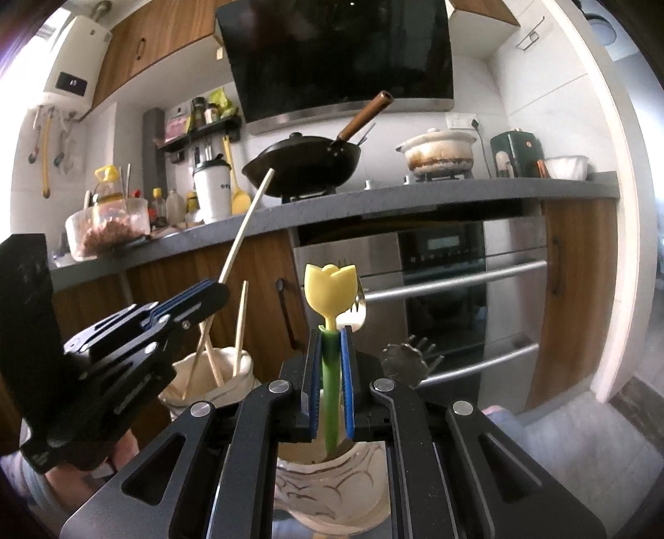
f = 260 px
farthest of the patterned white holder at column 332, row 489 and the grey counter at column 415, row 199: The grey counter
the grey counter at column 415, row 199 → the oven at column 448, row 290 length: 20.0 cm
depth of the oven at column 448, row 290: 48.9 cm
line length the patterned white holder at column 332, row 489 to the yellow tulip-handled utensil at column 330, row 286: 12.4 cm
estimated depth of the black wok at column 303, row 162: 60.9 cm
